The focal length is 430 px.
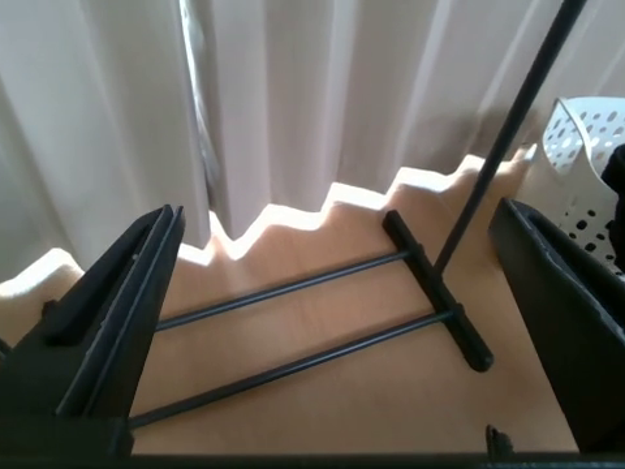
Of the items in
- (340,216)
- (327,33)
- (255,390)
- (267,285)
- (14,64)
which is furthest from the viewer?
(340,216)

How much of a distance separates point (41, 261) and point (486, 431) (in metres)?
0.94

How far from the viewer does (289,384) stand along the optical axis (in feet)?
2.58

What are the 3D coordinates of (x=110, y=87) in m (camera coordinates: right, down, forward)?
(-0.315, -0.228, 0.653)

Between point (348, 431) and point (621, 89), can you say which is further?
point (621, 89)

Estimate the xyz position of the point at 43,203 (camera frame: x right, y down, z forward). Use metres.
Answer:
(-0.467, -0.053, 0.725)

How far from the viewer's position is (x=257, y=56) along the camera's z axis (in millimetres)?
687

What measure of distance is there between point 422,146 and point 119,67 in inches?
28.03

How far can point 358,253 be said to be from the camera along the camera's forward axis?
0.99m

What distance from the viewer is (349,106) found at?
0.89 meters

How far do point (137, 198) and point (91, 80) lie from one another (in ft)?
0.88

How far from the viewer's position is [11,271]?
0.84 meters

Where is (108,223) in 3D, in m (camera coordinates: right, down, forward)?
(-0.397, -0.022, 0.818)

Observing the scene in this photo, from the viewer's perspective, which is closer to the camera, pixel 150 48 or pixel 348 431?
pixel 150 48

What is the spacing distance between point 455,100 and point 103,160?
739 mm

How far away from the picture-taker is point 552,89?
3.369 feet

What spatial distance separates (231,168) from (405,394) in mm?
530

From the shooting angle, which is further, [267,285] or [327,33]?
[267,285]

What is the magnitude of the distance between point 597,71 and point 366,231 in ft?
2.26

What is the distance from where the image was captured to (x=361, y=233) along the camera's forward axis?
3.394 ft

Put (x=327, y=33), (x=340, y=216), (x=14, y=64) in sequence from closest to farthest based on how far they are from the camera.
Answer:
(x=14, y=64)
(x=327, y=33)
(x=340, y=216)

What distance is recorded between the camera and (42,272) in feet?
2.91

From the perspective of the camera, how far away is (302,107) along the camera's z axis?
785 millimetres
